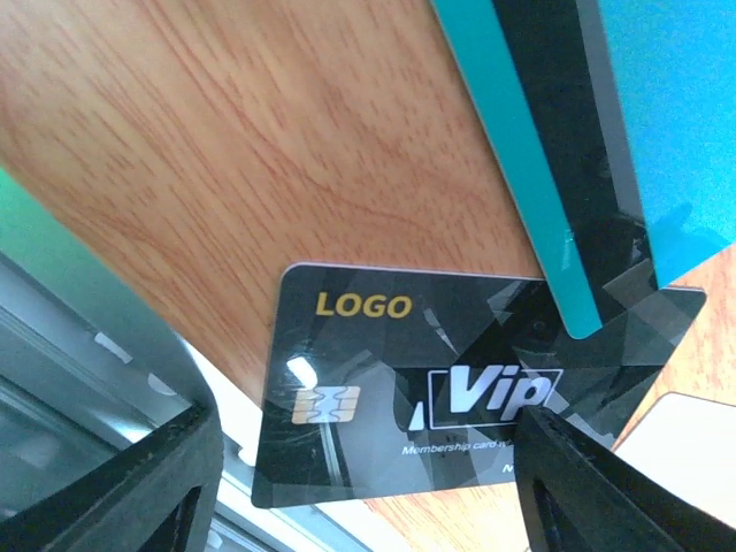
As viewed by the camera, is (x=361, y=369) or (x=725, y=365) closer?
(x=361, y=369)

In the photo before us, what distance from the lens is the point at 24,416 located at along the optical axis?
0.08 meters

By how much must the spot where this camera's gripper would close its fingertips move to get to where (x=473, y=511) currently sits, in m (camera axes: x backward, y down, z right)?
(-0.011, 0.023, 0.025)

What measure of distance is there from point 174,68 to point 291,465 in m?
0.07

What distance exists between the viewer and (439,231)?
2.62 inches

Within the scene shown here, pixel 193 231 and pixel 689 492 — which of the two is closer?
pixel 193 231

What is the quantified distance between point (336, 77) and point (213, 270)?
0.03 meters

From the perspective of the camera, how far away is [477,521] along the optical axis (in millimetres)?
110

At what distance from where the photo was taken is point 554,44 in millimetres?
56

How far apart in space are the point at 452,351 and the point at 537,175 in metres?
0.03

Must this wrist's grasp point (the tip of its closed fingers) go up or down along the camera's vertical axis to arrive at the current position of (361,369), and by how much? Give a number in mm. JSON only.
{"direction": "up", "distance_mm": 18}

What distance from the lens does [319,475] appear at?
0.09m

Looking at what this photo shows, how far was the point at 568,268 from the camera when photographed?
75 millimetres

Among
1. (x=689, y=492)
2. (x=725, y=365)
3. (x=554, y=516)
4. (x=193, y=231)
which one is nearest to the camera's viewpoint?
(x=193, y=231)

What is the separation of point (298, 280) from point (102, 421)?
59 millimetres

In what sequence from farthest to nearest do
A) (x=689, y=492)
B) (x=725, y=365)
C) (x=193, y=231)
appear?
(x=689, y=492) > (x=725, y=365) > (x=193, y=231)

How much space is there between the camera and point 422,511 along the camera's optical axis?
0.10 m

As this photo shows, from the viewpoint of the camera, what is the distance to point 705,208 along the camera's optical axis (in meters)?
0.08

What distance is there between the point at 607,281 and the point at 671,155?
0.02m

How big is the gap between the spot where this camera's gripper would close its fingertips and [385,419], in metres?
0.01

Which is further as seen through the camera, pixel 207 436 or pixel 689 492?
pixel 689 492

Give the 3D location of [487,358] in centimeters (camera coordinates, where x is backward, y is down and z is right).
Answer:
(-8.1, 1.5, 2.2)

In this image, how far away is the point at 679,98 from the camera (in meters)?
0.06

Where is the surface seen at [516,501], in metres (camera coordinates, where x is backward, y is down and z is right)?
(-0.110, 0.056, 0.037)

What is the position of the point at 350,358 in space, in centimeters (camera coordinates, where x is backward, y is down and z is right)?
(-7.3, 1.4, -0.2)

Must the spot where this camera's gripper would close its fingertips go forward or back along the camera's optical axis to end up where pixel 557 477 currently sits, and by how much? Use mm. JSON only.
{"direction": "back", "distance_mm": 24}
